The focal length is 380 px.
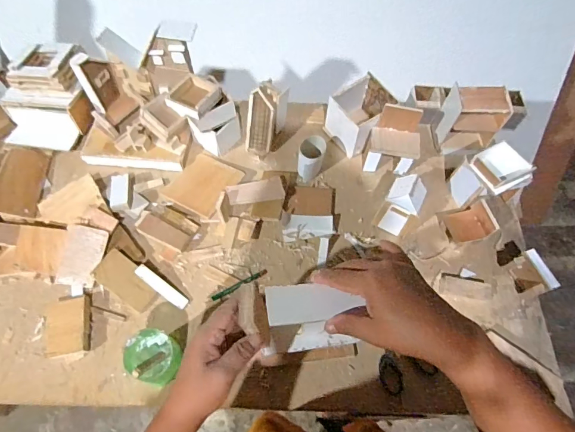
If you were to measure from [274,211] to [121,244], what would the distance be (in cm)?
23.9

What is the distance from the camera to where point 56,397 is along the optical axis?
0.480m

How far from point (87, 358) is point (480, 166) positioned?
61.5 centimetres

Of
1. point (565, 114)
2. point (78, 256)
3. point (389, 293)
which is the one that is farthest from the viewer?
point (565, 114)

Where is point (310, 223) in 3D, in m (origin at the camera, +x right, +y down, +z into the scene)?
(0.037, 0.012, 0.605)

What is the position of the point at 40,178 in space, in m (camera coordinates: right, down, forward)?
(-0.414, -0.062, 0.633)

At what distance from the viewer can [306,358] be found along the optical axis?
20.00 inches

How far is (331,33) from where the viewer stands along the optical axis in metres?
1.046

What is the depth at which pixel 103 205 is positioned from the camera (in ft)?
1.931

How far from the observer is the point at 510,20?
3.326ft

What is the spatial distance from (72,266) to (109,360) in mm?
146

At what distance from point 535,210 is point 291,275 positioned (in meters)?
1.611

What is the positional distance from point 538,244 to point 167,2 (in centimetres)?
161.3

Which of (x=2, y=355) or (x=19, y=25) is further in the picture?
(x=19, y=25)

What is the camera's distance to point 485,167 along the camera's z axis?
21.78 inches

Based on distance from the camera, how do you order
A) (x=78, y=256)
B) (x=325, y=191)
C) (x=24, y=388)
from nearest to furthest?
1. (x=24, y=388)
2. (x=78, y=256)
3. (x=325, y=191)

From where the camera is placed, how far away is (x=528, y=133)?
1.174 m

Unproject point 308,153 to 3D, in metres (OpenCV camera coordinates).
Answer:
(0.037, -0.107, 0.646)

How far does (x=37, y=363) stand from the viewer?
49.9 centimetres

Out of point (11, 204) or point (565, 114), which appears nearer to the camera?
point (11, 204)

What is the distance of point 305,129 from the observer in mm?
717

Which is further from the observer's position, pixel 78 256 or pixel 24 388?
pixel 78 256

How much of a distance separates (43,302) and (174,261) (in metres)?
0.189
